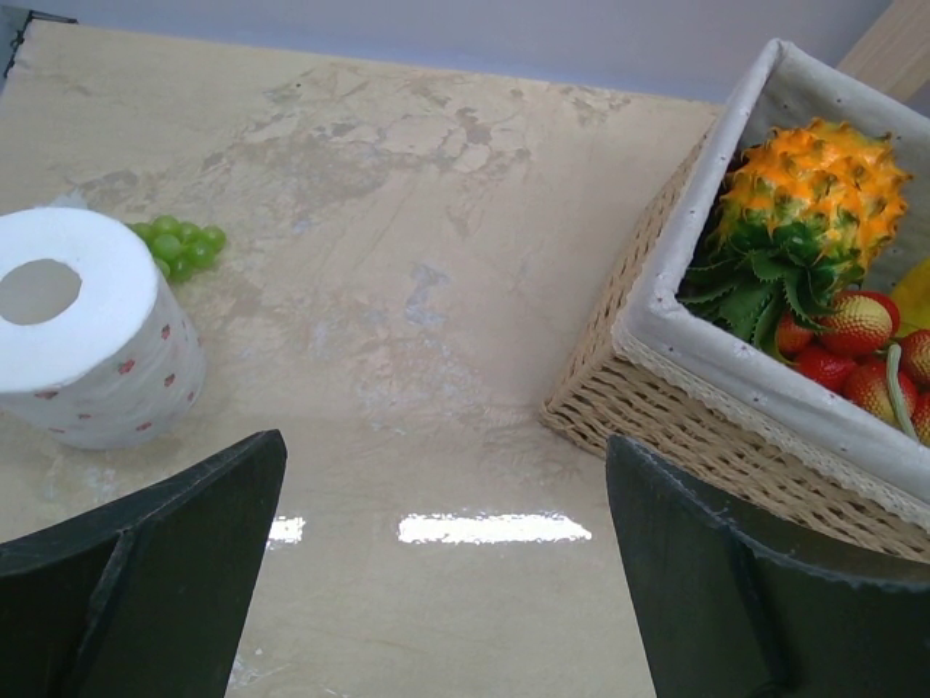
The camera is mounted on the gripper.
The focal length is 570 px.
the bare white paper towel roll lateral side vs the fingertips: left
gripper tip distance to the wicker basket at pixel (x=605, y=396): 22.6 centimeters
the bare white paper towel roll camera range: 27.7 centimeters
